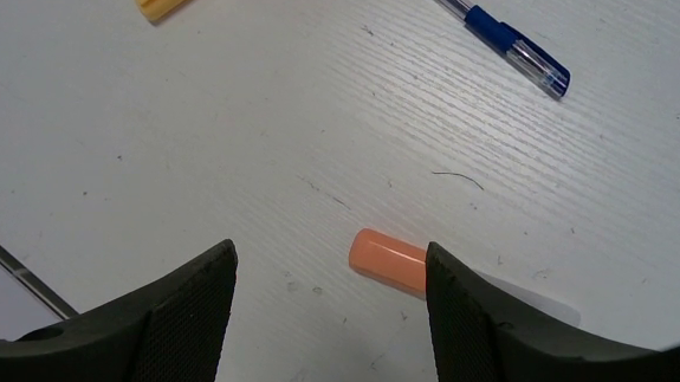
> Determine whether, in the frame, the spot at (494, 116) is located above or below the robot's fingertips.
The spot at (494, 116) appears above the robot's fingertips in the frame.
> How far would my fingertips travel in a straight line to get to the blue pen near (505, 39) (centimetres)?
Looks like 15.9 cm.
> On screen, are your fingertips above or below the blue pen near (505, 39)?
In the picture, the fingertips are below the blue pen near (505, 39).
